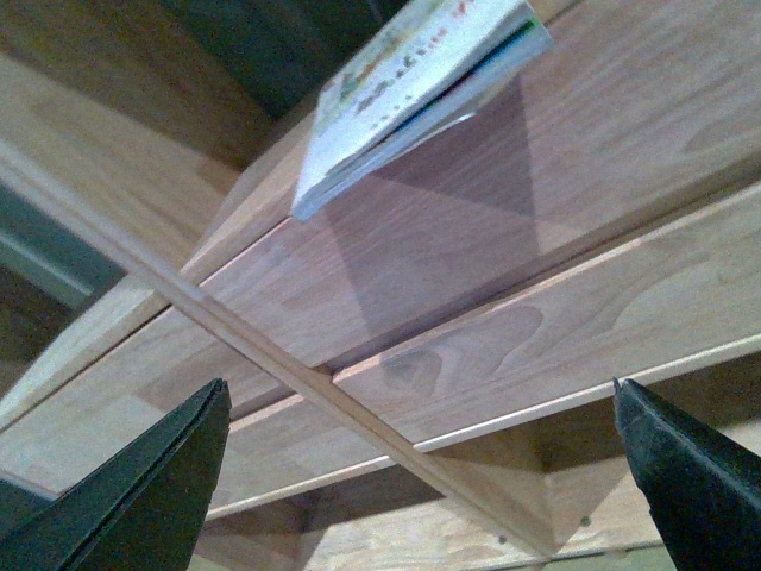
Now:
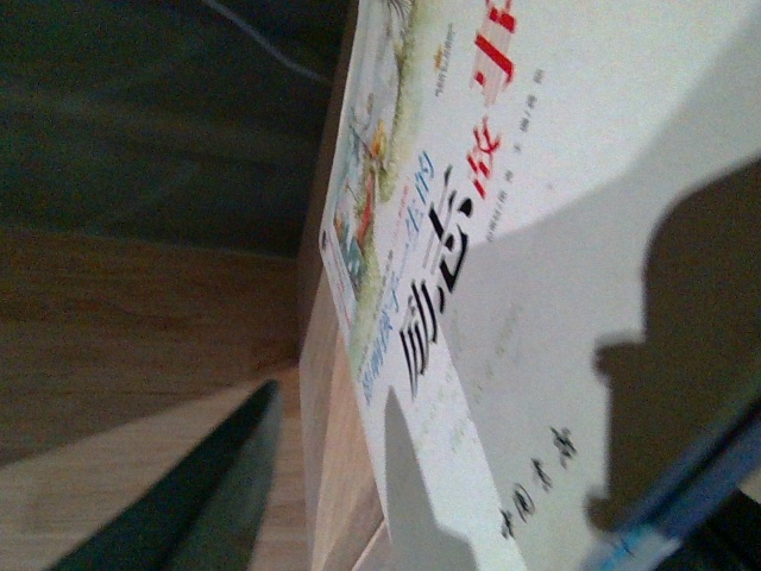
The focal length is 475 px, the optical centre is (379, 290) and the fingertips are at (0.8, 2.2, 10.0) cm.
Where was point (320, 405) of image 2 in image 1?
[252, 184]
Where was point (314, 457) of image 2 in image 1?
[229, 209]
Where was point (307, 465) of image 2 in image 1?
[218, 216]
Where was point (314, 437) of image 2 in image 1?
[235, 201]
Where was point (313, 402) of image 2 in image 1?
[244, 186]
